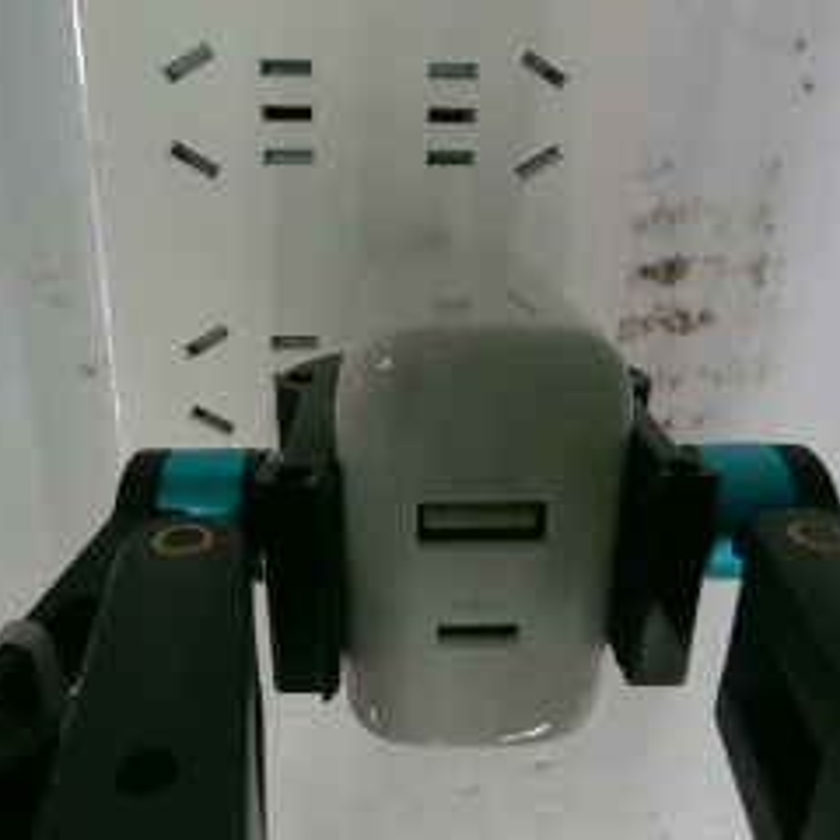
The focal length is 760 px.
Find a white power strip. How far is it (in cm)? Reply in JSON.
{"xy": [369, 194], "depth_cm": 12.1}
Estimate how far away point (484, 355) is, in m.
0.079
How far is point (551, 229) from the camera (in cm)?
12.6
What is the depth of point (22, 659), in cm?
6.7
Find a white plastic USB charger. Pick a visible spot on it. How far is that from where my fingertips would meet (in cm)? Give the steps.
Where the fingertips would meet: at (440, 463), depth ~ 11.2 cm
White plastic USB charger: at (477, 526), depth ~ 8.6 cm
Forward = object depth - fingertip depth = 8.6 - 11.2 = -2.6 cm
Right of the fingertips ~ 0.2 cm
Down from the fingertips ~ 0.6 cm
Distance = sqrt(forward**2 + right**2 + down**2) = sqrt((-2.6)**2 + 0.2**2 + 0.6**2) = 2.7 cm
